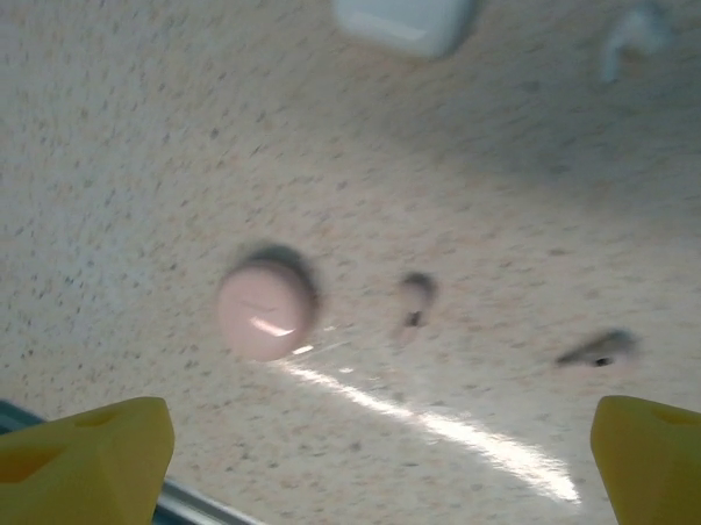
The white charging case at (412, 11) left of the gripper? No.
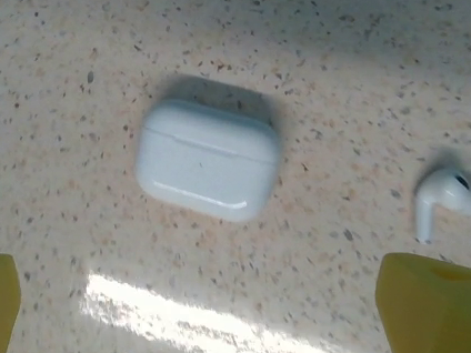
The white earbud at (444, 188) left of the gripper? No.
